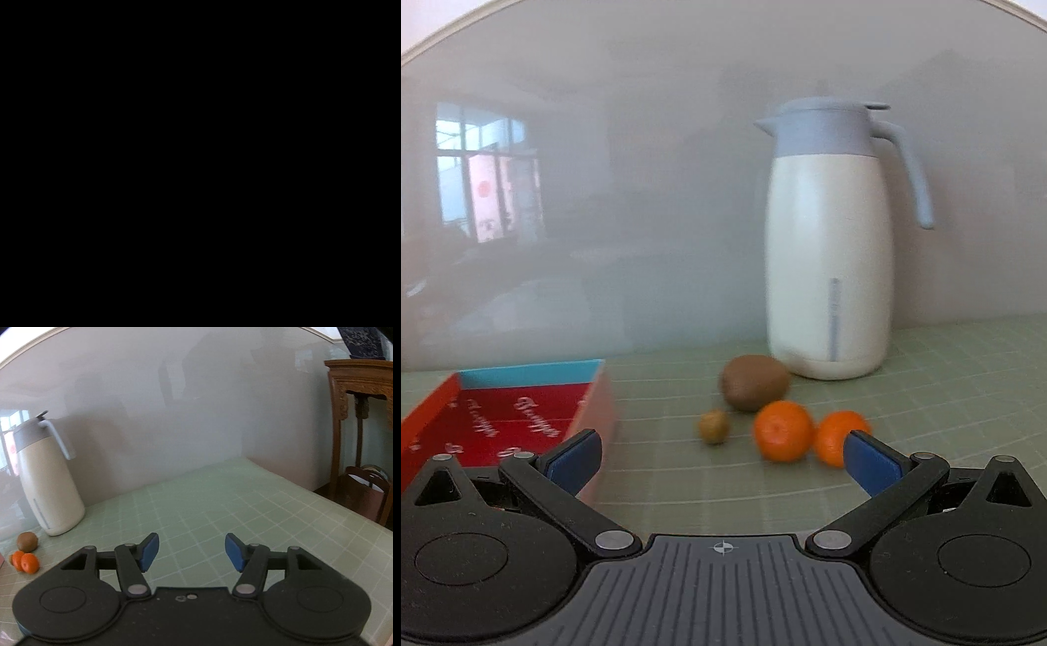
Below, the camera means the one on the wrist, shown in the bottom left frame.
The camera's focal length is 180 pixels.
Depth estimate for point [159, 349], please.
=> 35.8 centimetres.
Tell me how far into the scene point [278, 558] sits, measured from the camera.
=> 8.2 centimetres.
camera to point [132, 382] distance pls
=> 37.5 centimetres.
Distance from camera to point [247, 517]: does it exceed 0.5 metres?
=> No.
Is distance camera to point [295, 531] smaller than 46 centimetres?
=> Yes.
